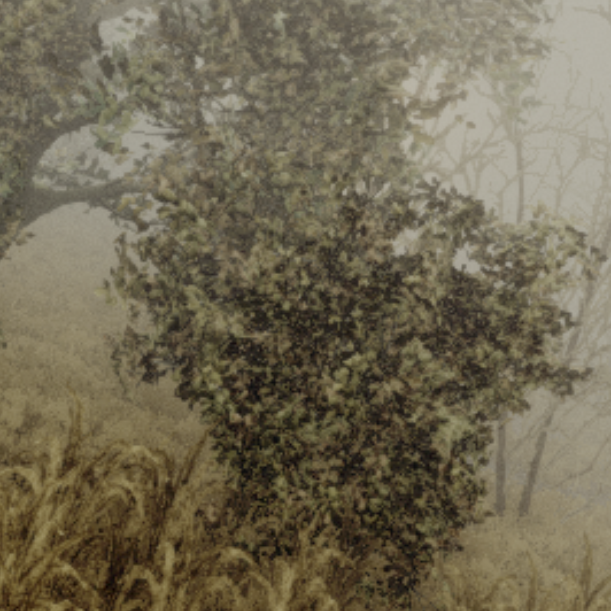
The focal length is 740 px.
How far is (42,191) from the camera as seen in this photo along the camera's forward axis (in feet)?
36.3

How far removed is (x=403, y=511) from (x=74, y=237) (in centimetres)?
2139

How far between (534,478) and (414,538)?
561 cm

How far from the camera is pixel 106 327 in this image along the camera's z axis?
14294 millimetres

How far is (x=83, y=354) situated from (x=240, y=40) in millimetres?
6994

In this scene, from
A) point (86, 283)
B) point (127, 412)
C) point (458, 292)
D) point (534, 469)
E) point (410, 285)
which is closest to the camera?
point (410, 285)

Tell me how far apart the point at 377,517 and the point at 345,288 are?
2.04 m

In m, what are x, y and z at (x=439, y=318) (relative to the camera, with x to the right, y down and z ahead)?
(1.07, 0.05, 6.38)

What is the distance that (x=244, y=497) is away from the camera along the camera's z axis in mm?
7240

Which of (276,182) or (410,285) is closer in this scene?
(410,285)

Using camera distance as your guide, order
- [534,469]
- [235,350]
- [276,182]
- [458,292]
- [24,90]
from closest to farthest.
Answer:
1. [458,292]
2. [235,350]
3. [276,182]
4. [24,90]
5. [534,469]

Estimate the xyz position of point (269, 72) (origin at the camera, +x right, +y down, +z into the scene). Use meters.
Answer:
(-0.41, -2.63, 7.94)

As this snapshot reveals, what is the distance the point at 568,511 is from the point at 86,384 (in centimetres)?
812

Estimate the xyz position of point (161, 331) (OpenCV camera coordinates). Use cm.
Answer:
(-159, 25, 799)

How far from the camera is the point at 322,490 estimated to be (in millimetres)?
6488

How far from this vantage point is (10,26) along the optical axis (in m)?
6.70

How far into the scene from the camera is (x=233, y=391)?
6.47 metres

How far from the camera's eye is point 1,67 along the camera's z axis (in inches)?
317

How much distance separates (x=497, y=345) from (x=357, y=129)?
2.92 m

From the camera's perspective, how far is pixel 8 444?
28.2ft

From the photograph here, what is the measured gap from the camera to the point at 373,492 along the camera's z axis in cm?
682

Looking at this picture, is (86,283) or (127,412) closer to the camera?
(127,412)

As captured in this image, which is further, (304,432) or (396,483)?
(396,483)
